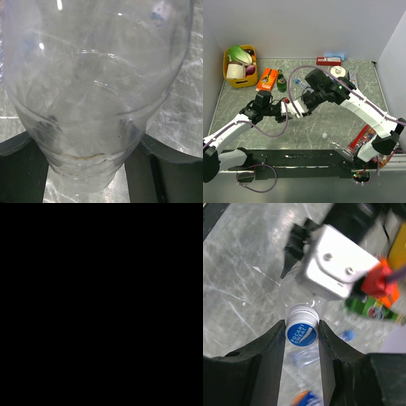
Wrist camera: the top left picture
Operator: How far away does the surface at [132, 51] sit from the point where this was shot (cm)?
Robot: approximately 29.9cm
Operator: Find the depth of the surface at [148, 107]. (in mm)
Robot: approximately 280mm
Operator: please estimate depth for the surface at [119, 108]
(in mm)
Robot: approximately 281mm
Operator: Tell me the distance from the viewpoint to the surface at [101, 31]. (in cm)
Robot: approximately 30.9cm
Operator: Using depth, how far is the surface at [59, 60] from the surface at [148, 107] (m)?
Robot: approximately 0.186m
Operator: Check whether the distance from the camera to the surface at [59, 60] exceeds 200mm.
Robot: yes
